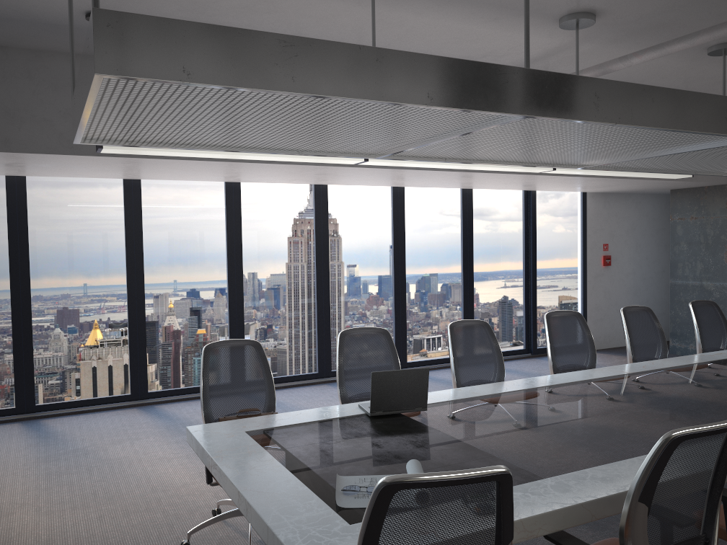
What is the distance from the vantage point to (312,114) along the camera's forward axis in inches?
103

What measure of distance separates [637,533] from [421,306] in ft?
22.3

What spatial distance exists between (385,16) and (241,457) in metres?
3.07

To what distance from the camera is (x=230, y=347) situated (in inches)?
165

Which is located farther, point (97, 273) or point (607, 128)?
point (97, 273)

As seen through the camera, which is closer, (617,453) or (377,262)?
(617,453)

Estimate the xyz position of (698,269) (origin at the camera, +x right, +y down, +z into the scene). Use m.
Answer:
(4.96, -0.04, 9.45)

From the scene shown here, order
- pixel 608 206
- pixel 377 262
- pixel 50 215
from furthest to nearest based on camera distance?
pixel 608 206 > pixel 377 262 > pixel 50 215

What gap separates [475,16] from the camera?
444cm

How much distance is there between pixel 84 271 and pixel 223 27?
18.6ft

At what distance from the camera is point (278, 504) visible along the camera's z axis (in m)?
2.54

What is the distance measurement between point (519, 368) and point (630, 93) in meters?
6.53

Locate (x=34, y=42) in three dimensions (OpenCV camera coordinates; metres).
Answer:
(-2.49, -1.74, 4.85)

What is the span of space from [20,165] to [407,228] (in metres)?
4.84

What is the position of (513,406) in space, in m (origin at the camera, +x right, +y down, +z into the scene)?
(0.94, 0.84, 4.00)

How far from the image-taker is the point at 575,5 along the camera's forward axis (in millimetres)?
4271

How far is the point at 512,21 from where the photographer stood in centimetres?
456

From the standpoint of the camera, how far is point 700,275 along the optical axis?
9424 mm

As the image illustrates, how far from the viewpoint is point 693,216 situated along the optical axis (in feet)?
31.2

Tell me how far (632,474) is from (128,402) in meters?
5.87

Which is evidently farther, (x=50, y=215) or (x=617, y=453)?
(x=50, y=215)

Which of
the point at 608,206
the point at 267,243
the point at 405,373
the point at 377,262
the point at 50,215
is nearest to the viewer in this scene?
the point at 405,373

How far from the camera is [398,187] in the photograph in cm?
875
